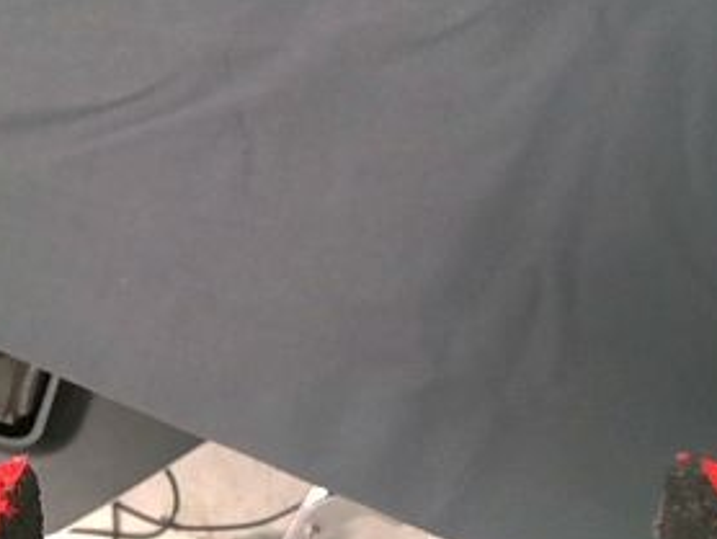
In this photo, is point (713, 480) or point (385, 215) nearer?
point (713, 480)

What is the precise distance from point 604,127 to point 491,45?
31 millimetres

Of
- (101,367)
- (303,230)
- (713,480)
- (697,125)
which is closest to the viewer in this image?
(713,480)

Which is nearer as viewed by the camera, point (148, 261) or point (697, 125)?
point (697, 125)

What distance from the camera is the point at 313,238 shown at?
9.69 inches

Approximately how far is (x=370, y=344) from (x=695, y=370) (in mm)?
78

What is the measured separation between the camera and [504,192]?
235 millimetres

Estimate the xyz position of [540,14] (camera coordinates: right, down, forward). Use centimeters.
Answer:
(3.9, -5.6, 22.0)

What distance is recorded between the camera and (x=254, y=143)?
0.239 metres

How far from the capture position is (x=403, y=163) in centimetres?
23.6

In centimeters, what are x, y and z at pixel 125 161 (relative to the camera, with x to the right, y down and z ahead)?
(-5.8, -2.7, 24.5)

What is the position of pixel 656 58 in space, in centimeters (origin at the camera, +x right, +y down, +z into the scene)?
(6.4, -4.6, 22.0)

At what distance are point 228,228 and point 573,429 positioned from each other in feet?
0.328

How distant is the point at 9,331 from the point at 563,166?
0.499 feet

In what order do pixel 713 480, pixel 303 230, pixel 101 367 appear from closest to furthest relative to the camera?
1. pixel 713 480
2. pixel 303 230
3. pixel 101 367

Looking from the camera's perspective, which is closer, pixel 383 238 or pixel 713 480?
pixel 713 480

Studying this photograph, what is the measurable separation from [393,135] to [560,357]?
0.068 m

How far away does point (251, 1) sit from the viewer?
227mm

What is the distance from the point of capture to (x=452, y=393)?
25.7cm

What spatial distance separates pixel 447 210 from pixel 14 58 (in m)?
0.112

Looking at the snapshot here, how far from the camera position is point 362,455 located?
0.268m

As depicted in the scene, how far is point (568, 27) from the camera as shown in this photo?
0.220 meters

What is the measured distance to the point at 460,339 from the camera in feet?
0.824
